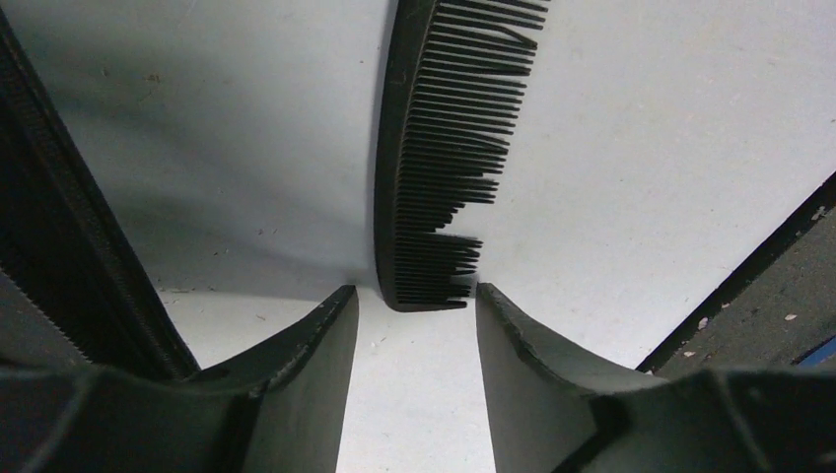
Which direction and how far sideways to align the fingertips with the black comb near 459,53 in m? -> 0.011 m right.
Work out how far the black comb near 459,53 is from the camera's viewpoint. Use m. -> 0.104 m.
